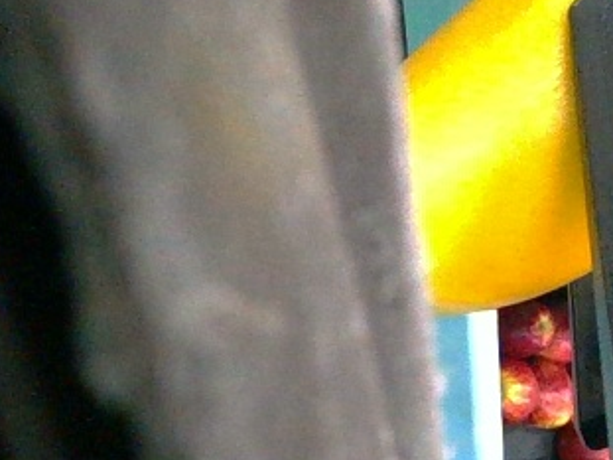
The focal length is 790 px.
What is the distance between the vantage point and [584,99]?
0.411 feet

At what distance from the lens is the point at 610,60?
126 millimetres

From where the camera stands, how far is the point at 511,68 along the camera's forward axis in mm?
139

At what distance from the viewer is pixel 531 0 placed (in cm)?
14.0

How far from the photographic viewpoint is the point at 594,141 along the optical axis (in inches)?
4.90
